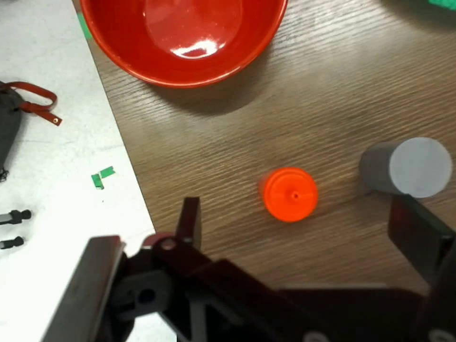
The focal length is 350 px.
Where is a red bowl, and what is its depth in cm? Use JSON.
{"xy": [182, 43], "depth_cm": 31.3}
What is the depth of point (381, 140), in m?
0.311
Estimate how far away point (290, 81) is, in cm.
31.0
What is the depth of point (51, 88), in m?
1.019
